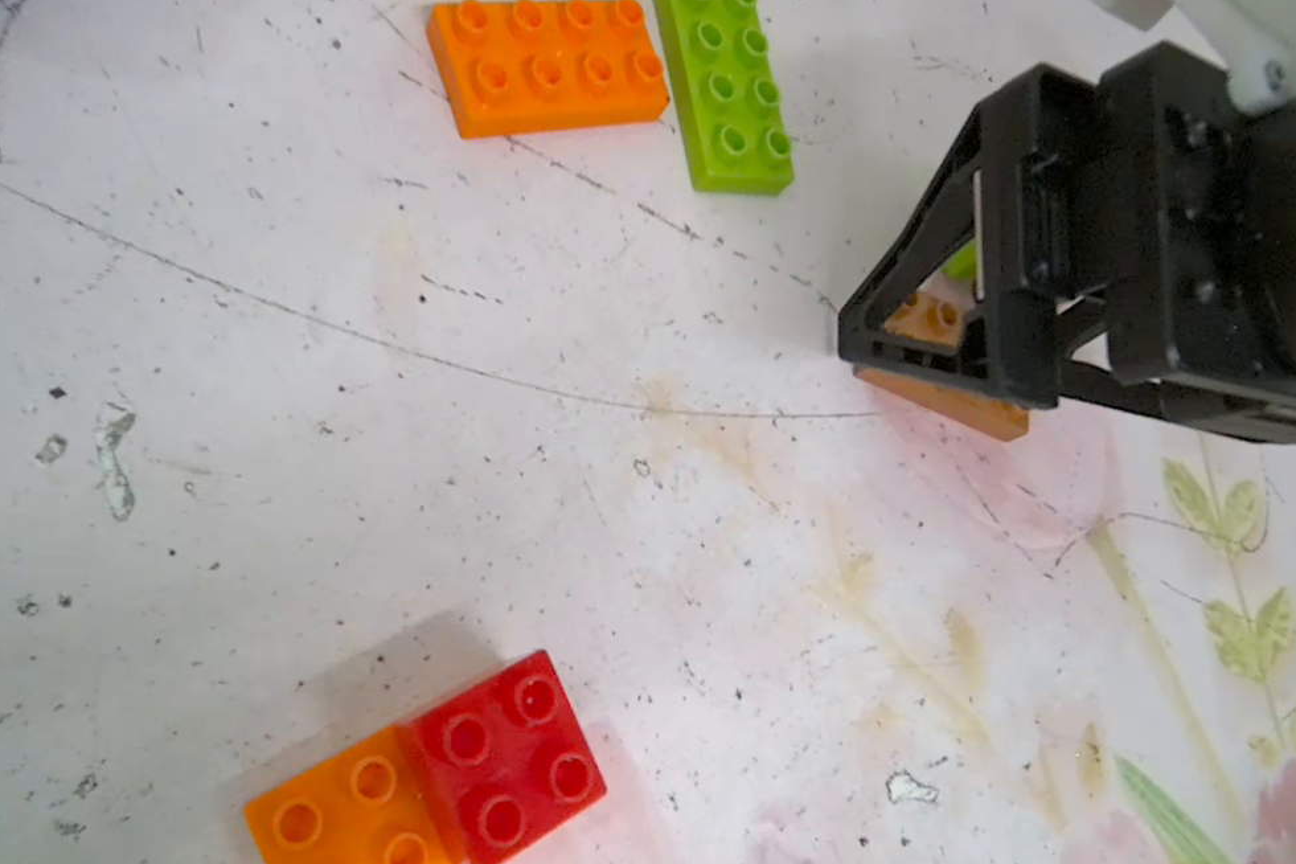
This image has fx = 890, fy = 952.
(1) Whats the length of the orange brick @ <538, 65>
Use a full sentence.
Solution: At full length, the orange brick @ <538, 65> measures close to 62 mm.
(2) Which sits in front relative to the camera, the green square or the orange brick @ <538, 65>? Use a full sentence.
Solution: Between the green square and the orange brick @ <538, 65>, the lens is nearest to the orange brick.
